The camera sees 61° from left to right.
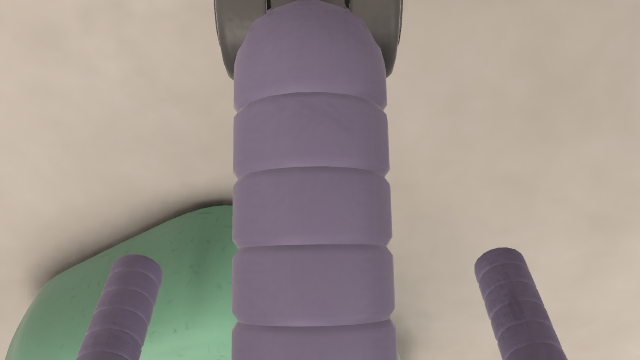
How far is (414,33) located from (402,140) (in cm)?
13.8

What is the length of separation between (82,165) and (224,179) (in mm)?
176

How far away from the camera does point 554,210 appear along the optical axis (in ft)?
2.403

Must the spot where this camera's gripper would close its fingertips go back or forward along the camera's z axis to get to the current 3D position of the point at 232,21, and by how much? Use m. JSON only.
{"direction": "back", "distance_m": 0.087}

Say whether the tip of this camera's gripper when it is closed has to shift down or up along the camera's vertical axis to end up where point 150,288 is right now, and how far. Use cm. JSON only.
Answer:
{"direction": "down", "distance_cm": 2.8}

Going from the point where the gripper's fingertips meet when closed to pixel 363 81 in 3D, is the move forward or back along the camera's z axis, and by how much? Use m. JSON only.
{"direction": "back", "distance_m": 0.089}

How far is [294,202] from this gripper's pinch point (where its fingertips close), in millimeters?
92

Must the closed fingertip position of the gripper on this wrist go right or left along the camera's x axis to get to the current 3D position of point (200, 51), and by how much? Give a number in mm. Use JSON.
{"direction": "left", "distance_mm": 126}

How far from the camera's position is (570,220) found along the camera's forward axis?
2.445 ft

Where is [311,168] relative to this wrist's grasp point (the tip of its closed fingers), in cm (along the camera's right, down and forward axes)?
(0.0, -0.2, -9.1)

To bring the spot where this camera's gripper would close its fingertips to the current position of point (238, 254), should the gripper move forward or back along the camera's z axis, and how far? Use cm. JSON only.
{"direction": "back", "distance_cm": 8.9}

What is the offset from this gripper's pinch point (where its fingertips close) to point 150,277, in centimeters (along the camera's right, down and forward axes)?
(-4.4, 2.5, 1.0)

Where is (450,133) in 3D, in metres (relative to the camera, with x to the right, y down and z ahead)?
(0.156, -0.056, 0.646)

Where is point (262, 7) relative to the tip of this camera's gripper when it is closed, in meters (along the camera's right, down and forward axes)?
(-0.004, -0.016, -0.087)

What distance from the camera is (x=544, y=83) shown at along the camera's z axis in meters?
0.603

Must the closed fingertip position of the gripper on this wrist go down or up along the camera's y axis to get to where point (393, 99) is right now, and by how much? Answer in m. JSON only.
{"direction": "up", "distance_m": 0.093}

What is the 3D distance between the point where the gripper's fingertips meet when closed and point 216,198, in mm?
594

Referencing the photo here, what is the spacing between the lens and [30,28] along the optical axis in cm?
55.4

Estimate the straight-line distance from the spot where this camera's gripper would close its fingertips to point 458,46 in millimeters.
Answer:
485

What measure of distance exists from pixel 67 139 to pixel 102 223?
0.469ft
